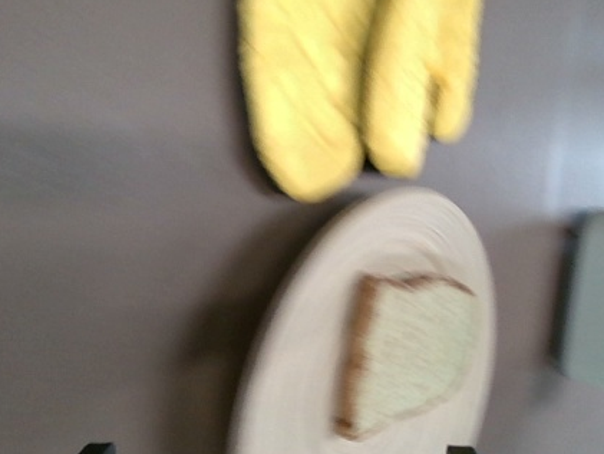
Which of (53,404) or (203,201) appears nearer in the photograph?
(53,404)

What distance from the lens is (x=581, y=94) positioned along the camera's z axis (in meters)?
0.743

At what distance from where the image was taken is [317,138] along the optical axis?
0.332 metres

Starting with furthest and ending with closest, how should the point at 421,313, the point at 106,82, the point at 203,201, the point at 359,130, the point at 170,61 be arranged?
the point at 421,313
the point at 359,130
the point at 203,201
the point at 170,61
the point at 106,82

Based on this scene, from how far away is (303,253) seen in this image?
36.3cm

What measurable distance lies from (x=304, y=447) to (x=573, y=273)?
1.970ft

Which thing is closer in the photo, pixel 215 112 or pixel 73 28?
pixel 73 28

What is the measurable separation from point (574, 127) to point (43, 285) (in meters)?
0.707

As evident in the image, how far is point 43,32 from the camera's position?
0.760 ft

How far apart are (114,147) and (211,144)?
5.6 centimetres

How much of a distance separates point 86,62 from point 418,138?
0.227 m

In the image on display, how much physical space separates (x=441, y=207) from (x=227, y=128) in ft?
0.648

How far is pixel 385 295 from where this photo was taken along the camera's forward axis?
0.384 m

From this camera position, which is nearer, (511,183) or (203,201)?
(203,201)

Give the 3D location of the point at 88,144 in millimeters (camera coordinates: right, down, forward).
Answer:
(-94, -36, 249)

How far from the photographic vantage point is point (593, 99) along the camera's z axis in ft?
2.569

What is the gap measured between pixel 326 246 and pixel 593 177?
2.169ft

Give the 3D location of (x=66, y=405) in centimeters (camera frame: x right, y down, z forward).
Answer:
(-10.8, 8.2, 25.1)

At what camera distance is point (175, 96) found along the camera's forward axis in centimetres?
28.0

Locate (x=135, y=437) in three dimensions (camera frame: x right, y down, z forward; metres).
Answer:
(-0.086, 0.108, 0.280)

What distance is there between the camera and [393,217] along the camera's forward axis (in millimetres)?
387

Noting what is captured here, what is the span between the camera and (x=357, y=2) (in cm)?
34.8

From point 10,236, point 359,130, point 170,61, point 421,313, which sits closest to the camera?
point 10,236
